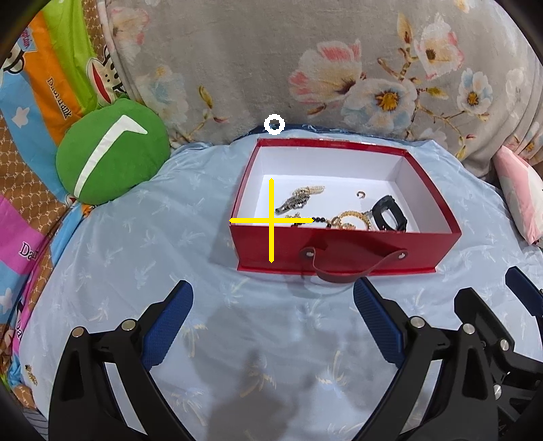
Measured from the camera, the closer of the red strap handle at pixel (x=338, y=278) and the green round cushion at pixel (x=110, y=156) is the red strap handle.
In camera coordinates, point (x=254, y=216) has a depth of thirty-seven centimetres.
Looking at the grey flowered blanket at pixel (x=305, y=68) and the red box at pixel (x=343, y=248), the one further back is the grey flowered blanket.
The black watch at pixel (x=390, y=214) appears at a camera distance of thirty-six centimetres.
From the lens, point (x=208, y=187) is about forty-four centimetres away.
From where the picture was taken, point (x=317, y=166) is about forty-four centimetres away.
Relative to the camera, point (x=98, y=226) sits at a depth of thirty-seven centimetres.
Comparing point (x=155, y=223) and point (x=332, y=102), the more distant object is point (x=332, y=102).
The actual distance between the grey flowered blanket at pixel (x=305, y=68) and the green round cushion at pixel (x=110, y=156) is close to fifty-four centimetres.
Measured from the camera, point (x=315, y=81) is forty-two centimetres away.
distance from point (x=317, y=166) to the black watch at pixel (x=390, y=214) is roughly eighteen centimetres
